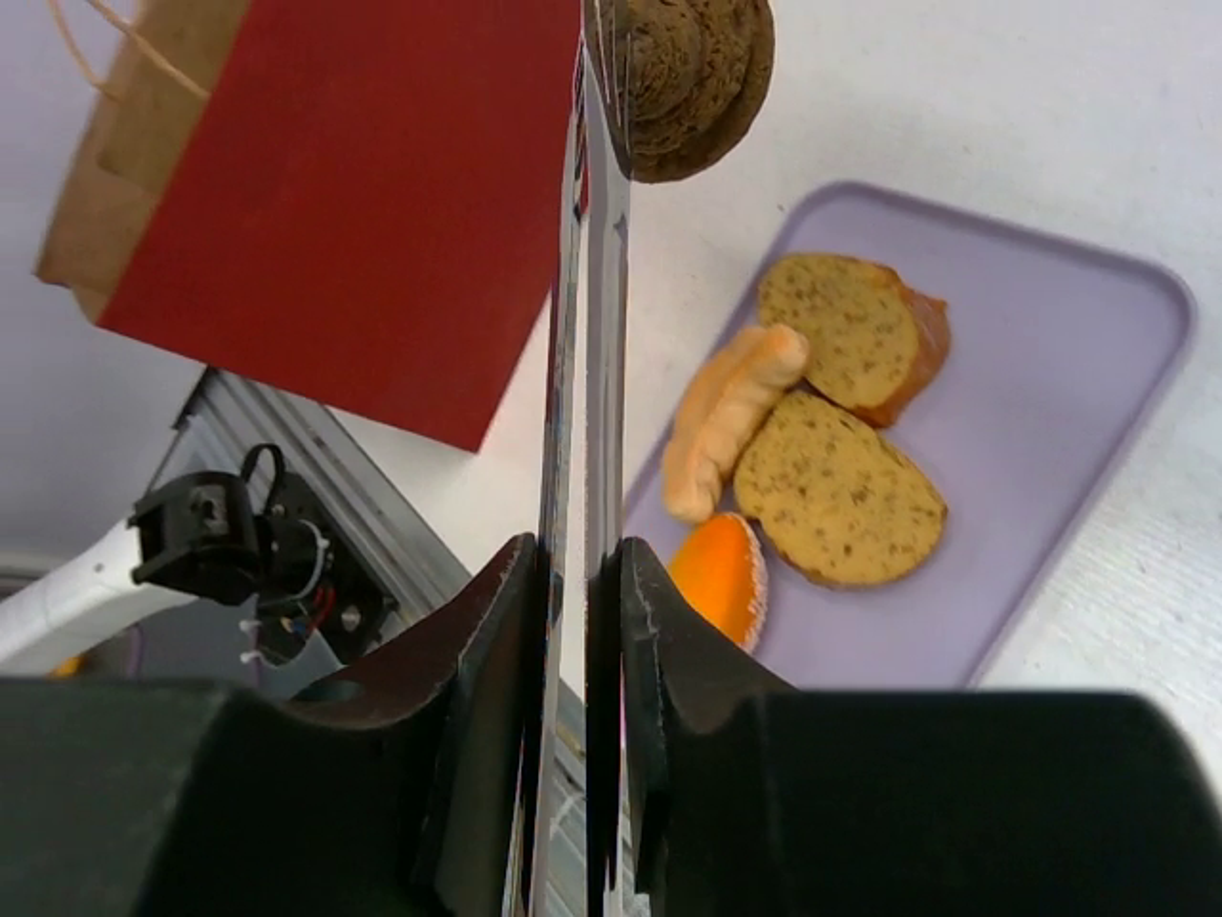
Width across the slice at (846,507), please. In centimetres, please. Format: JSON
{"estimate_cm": 10.8}
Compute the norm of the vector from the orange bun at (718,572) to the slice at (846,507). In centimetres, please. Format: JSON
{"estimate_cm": 7.4}
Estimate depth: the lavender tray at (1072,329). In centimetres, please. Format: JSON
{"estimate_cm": 36.7}
